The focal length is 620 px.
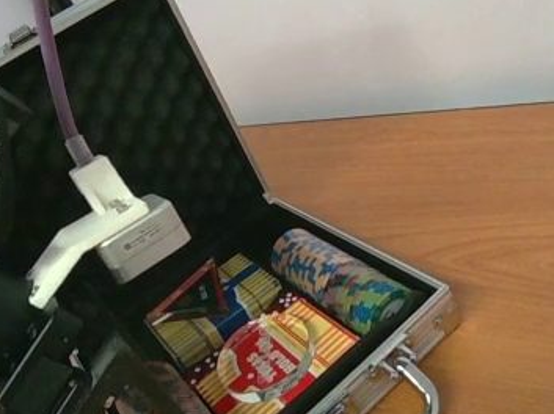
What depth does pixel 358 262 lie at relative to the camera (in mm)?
400

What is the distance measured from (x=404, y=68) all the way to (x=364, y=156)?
106 mm

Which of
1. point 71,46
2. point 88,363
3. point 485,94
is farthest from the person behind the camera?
point 485,94

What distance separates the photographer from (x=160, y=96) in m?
0.451

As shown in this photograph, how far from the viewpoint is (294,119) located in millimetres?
749

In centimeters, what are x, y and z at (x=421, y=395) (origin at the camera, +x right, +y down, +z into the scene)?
(8.2, 10.7, 34.9)

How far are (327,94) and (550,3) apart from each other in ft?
0.866

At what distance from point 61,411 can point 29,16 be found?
692 mm

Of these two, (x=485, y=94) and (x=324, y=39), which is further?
(x=324, y=39)

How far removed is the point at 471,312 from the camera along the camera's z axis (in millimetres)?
381

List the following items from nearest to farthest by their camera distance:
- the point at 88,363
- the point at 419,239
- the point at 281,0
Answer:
the point at 88,363 → the point at 419,239 → the point at 281,0

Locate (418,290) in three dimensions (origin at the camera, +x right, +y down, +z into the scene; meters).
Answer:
(0.084, 0.049, 0.362)

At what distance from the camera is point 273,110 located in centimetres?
75.7

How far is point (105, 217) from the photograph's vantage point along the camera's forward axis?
303 millimetres

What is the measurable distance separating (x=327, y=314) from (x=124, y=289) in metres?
0.171

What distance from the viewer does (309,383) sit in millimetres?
341

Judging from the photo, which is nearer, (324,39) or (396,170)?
(396,170)

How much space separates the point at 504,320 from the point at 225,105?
0.839 feet

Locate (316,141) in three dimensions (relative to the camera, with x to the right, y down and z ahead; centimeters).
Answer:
(4.2, -6.9, 65.1)

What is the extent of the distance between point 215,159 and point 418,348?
0.736 feet

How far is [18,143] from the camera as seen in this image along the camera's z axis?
40.9cm

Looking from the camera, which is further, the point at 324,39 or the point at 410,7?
the point at 324,39

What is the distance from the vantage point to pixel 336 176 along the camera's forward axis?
0.579 m
